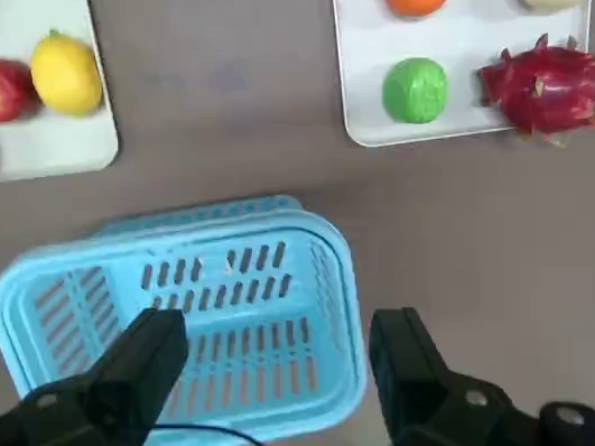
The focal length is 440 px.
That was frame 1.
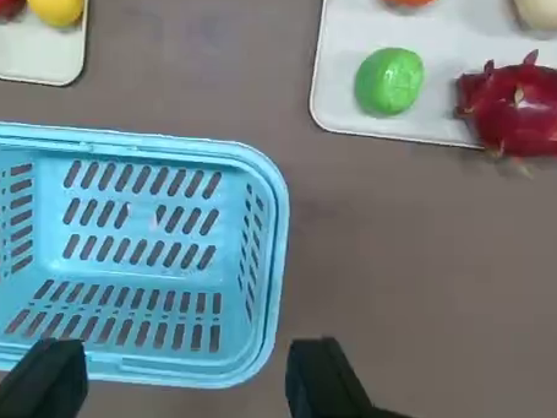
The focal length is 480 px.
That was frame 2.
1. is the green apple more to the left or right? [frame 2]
right
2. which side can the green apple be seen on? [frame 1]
right
